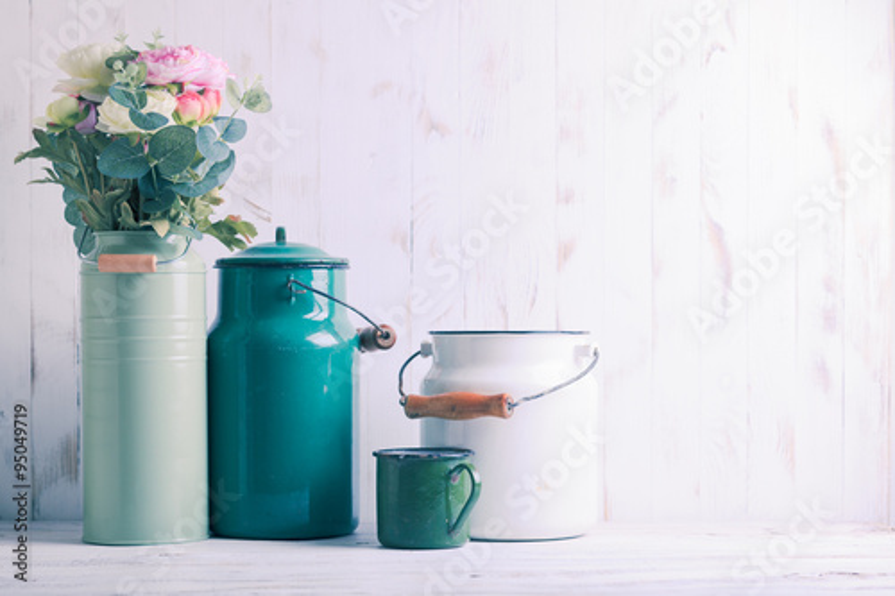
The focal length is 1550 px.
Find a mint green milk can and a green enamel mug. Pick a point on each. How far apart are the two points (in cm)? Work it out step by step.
Mint green milk can: pixel (142, 392), depth ≈ 126.9 cm
Green enamel mug: pixel (425, 496), depth ≈ 125.1 cm
Gap in the image plane ≈ 24.6 cm
Depth gap = 126.9 - 125.1 = 1.8 cm
Distance = sqrt(gap in the image plane^2 + depth gap^2) = sqrt(24.6^2 + 1.8^2) = 24.7 cm
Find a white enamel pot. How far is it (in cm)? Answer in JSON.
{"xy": [516, 426], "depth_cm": 128.9}
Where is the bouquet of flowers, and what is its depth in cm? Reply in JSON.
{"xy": [145, 140], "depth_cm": 125.4}
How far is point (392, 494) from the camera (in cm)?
126.3
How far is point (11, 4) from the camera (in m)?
1.453
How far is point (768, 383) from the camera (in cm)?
147.4
